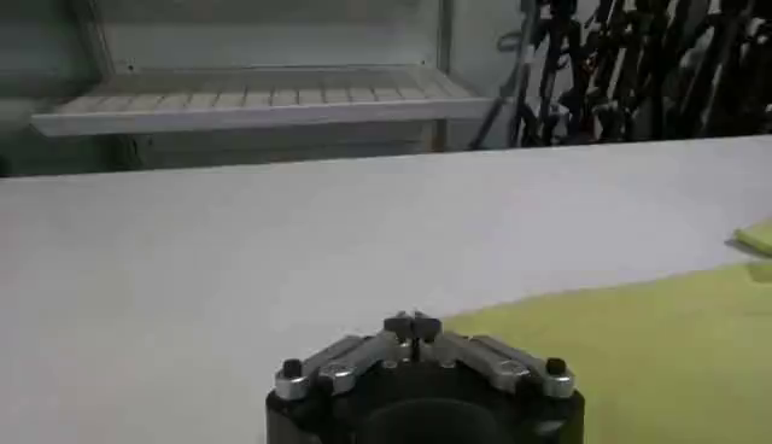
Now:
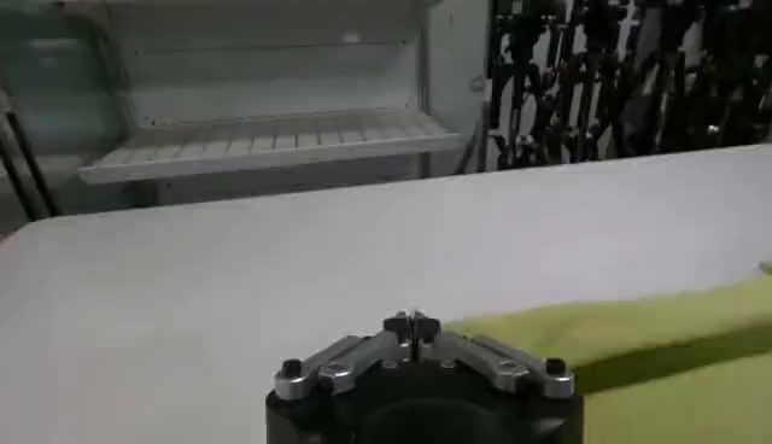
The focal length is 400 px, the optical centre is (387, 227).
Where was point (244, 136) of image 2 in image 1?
[236, 89]
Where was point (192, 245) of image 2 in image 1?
[149, 235]
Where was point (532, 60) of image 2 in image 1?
[575, 16]
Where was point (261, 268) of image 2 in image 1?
[245, 279]
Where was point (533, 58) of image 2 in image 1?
[577, 13]
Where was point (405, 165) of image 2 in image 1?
[417, 132]
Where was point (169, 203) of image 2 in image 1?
[148, 166]
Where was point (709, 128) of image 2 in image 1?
[768, 107]
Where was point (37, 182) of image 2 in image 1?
out of view
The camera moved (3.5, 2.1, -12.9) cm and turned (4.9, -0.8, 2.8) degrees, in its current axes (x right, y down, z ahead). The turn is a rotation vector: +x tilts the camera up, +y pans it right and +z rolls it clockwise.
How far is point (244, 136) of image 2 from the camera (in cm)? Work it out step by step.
In image 1: (236, 89)
Lens distortion: small
With the camera's turn undone = (236, 89) rotated by (-4.9, 0.8, -2.8) degrees = (240, 134)
Disparity in x = 240 - 244 = -4 px, too small to triangulate
Depth ≈ 109.0 cm
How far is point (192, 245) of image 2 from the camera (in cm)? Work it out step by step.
In image 1: (149, 235)
Lens distortion: small
With the camera's turn undone = (149, 235) rotated by (-4.9, 0.8, -2.8) degrees = (156, 281)
Disparity in x = 156 - 192 = -36 px
Pixels from centre = 156 - 387 = -231 px
Depth = (focal length * move right - pixels from centre * move ahead) / disparity = (400 * 3.5 - (-231) * (-12.9)) / (-36) = (1400 - 2979.9) / (-36) = -1579.9 / (-36) = 43.9 cm
